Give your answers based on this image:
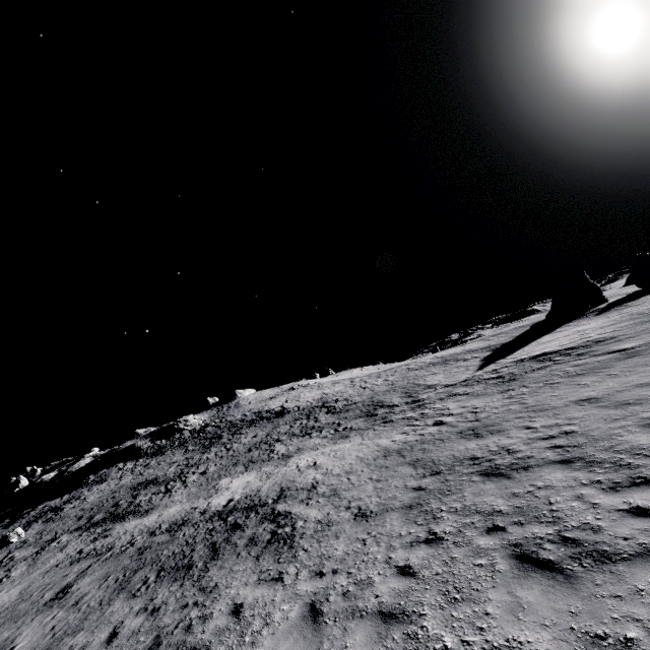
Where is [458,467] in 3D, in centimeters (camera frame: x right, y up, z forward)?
(438, -468, 1066)

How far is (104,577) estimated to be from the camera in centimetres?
1370

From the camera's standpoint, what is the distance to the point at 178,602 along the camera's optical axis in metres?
9.02

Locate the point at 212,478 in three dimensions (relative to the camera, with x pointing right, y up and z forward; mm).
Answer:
(-9216, -12635, 26688)

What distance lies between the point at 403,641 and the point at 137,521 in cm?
2426

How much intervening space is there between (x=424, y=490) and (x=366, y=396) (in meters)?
27.3

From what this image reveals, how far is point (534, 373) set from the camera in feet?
64.3

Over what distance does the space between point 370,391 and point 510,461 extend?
97.9ft

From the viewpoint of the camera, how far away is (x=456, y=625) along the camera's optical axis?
462cm

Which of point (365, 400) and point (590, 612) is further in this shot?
point (365, 400)

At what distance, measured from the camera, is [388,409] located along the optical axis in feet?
92.0

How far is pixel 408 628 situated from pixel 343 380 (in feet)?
186

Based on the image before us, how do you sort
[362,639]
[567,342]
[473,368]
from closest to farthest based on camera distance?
1. [362,639]
2. [567,342]
3. [473,368]

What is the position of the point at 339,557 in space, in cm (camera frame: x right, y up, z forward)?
(36, -572, 802)

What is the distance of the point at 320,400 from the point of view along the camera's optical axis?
4462 cm

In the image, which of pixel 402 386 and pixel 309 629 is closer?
pixel 309 629

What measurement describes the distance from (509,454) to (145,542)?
17.3 metres

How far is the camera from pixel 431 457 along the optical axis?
12.7 metres

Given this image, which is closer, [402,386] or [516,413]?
[516,413]

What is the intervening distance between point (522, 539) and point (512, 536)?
227 millimetres

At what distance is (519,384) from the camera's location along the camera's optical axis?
60.7 ft

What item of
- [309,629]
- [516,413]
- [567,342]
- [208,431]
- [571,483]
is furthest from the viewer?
[208,431]

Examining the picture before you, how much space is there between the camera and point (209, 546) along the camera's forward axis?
12367mm
